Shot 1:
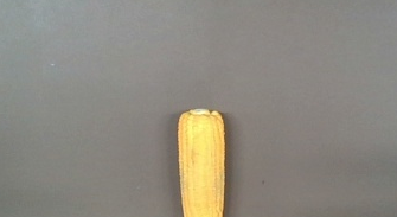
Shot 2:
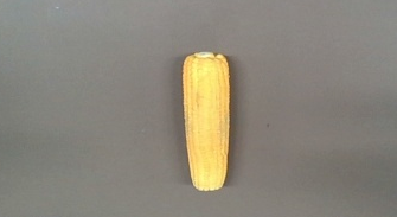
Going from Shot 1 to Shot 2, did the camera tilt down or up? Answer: Down.
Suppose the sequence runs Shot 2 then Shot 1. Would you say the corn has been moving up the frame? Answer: No.
